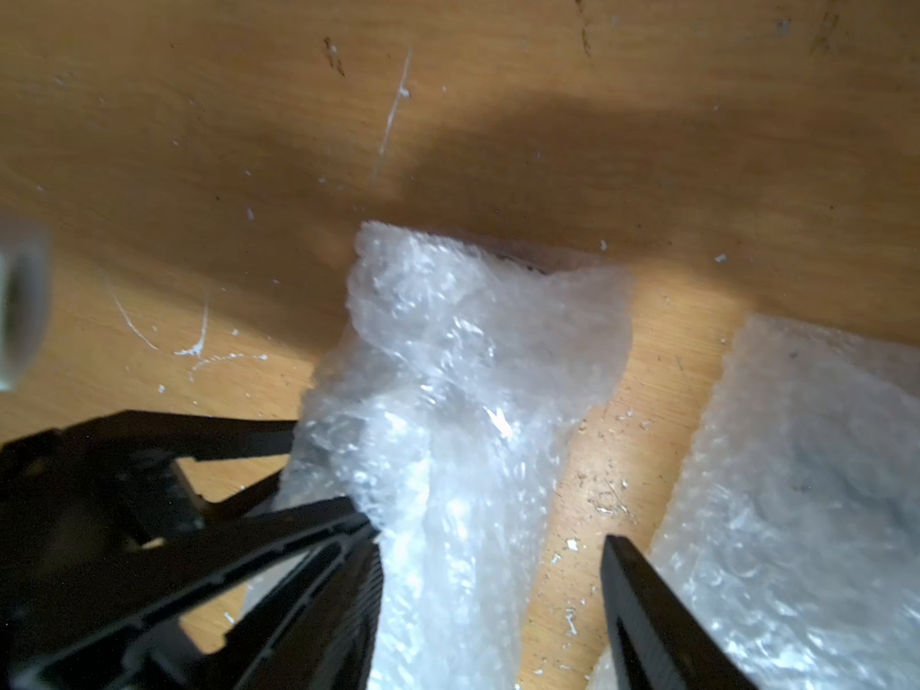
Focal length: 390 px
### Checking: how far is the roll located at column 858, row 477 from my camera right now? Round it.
9 cm

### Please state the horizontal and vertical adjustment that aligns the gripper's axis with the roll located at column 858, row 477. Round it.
9 cm to the right, 2 cm up

